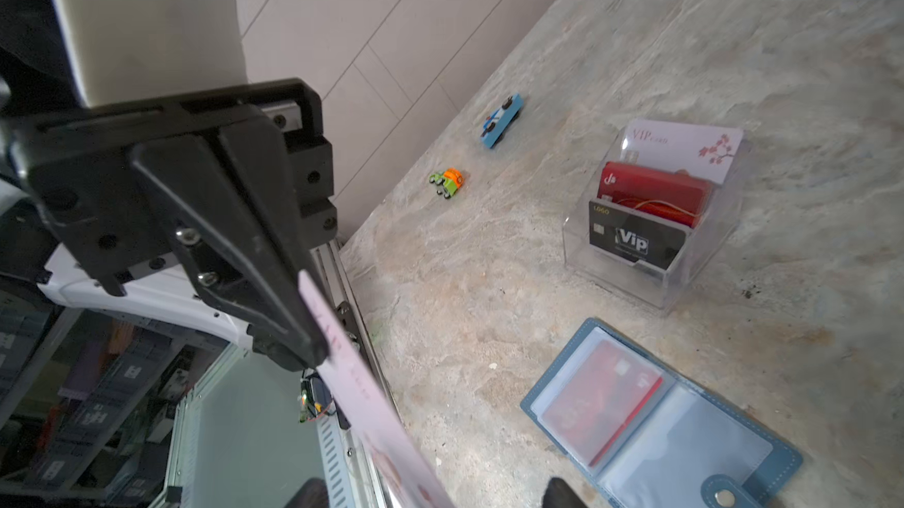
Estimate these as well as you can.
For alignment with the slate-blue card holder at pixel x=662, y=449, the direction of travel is right.
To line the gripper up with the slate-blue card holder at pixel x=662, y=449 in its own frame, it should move 173 mm to the right and 116 mm down.
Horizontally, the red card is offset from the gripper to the right.
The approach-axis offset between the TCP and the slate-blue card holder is 117 mm.
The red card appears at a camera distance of 288 mm.
